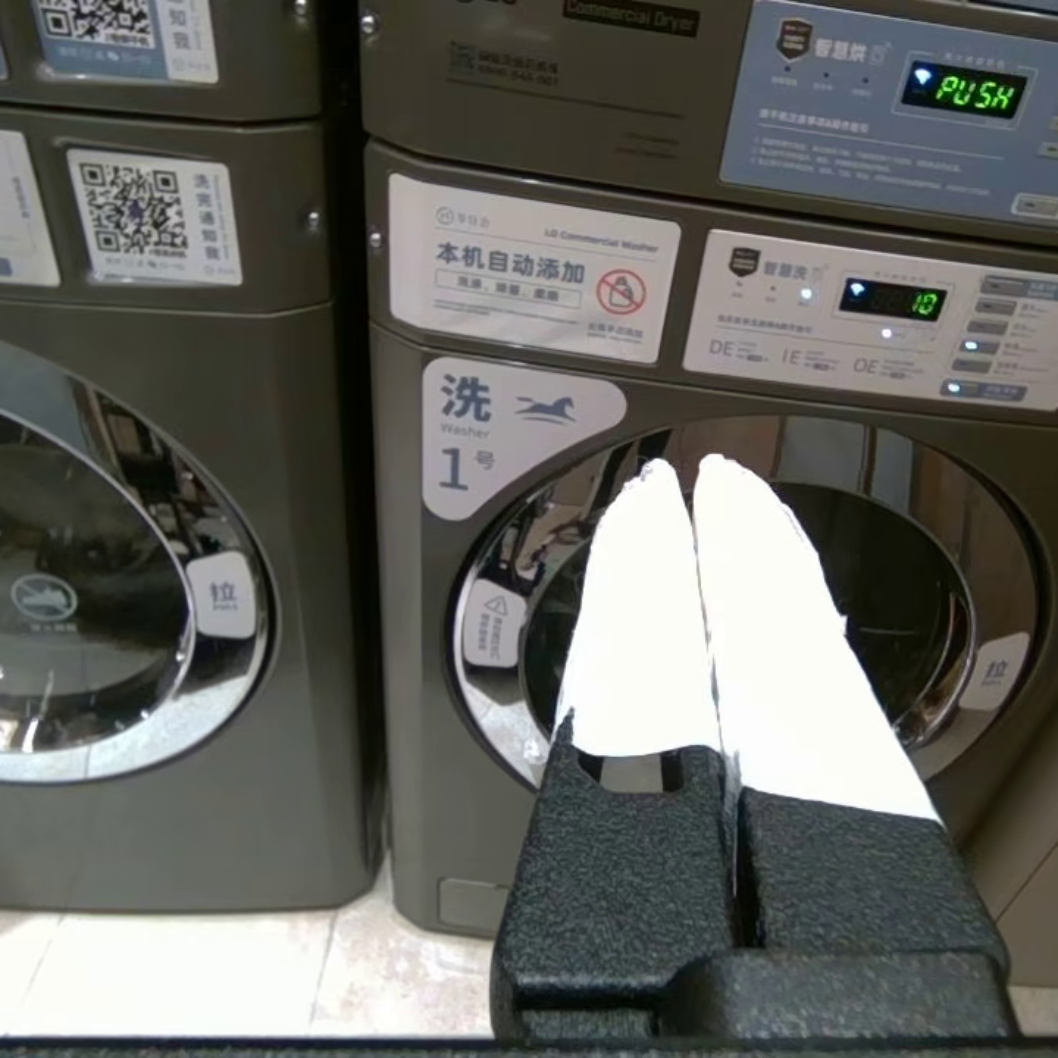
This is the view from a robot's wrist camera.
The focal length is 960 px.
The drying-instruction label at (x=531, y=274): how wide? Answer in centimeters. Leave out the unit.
10.2
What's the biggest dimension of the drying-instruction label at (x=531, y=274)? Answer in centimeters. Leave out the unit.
18.8
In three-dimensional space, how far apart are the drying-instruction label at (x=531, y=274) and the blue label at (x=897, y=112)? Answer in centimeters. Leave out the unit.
24.6
